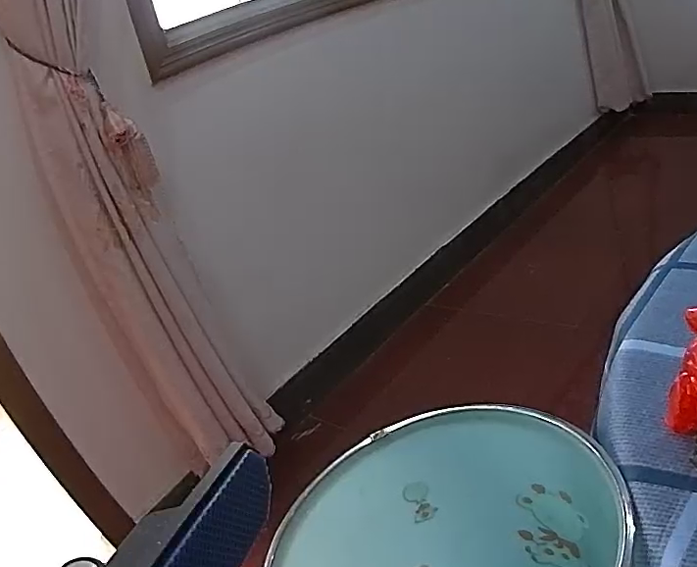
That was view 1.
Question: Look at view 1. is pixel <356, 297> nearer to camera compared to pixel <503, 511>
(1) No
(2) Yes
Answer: (1)

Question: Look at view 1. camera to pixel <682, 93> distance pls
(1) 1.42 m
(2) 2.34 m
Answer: (2)

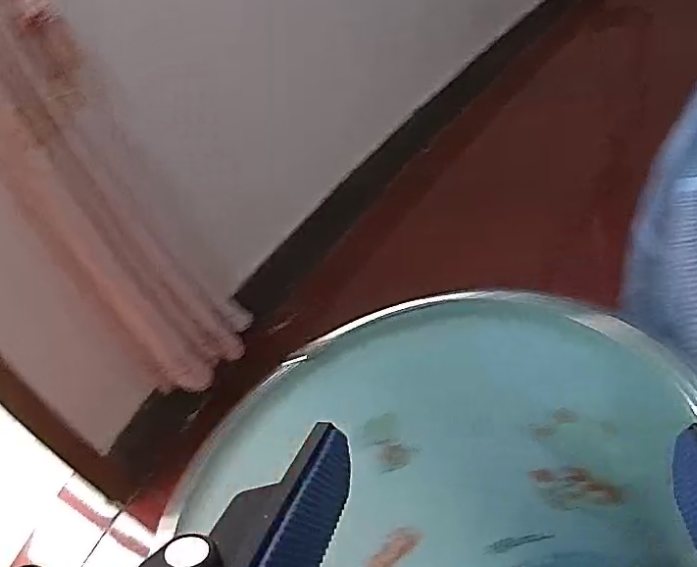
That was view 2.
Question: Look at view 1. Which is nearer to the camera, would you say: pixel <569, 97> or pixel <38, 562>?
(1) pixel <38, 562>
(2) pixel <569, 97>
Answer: (1)

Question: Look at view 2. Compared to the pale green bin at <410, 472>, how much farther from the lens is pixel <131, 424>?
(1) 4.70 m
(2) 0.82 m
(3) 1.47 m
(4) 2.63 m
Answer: (2)

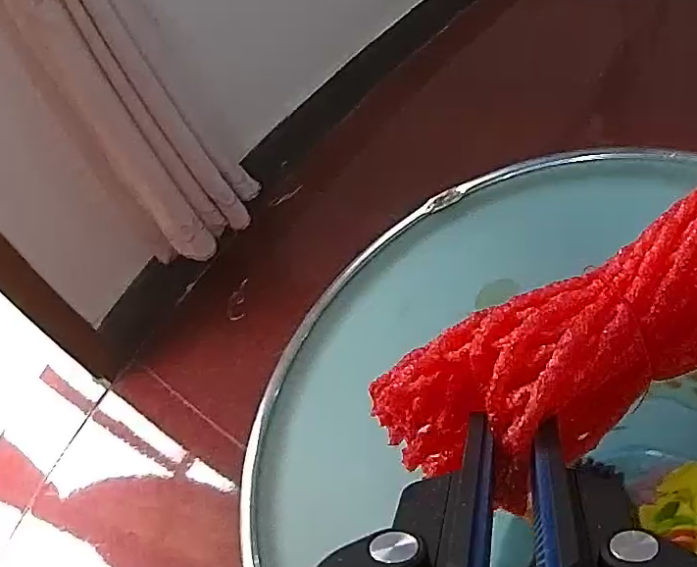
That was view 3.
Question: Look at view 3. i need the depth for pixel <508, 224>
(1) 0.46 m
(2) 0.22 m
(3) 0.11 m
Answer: (2)

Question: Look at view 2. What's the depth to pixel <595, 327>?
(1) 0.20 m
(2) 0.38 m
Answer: (1)

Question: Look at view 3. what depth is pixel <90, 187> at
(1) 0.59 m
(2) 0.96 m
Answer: (2)

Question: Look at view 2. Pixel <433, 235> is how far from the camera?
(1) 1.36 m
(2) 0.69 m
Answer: (1)

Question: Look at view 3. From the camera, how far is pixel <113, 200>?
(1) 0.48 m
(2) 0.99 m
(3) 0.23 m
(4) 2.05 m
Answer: (2)

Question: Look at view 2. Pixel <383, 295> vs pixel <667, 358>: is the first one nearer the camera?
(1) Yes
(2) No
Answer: (2)

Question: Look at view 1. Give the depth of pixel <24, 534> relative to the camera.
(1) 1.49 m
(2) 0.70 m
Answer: (1)

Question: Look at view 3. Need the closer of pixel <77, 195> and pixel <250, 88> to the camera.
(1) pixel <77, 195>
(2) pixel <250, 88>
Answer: (1)

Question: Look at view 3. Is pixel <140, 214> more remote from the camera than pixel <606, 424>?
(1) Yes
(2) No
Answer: (1)

